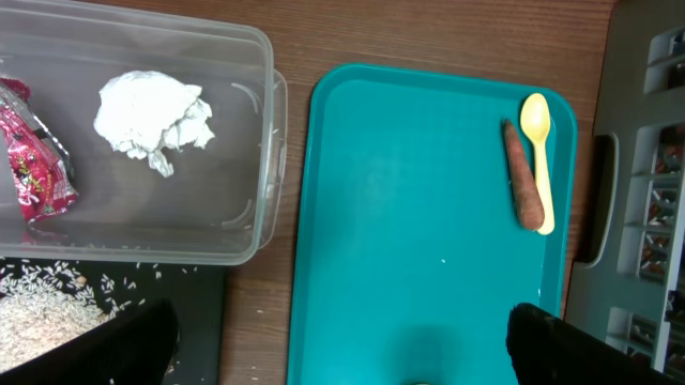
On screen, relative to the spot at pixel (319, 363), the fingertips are higher.
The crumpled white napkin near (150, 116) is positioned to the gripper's left.
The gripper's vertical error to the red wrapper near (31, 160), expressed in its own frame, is 4 cm down.
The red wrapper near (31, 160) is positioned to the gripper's left.
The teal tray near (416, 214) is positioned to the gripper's right.
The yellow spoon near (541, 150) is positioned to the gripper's right.
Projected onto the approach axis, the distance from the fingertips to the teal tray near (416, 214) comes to 27 cm.
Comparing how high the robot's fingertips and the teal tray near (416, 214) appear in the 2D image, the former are lower.
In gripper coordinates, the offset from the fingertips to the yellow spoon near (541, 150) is 22 cm right, 6 cm down and 30 cm forward.
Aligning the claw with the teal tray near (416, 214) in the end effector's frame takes 8 cm right and 12 cm down.
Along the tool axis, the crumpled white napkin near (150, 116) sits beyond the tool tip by 24 cm.
